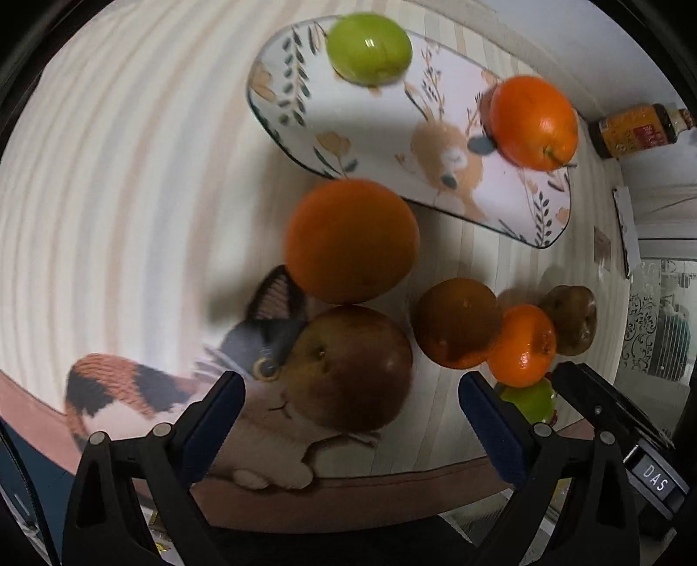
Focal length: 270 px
I want the one farther from the camera, the brown fruit @ (347, 370) or the green apple @ (533, 402). -> green apple
Confirm or deny: the brown fruit @ (347, 370) is wider than 10 cm. -> no
depth of the deer-patterned plate
I need it in cm. A rough figure will do. Digits only. -> 15
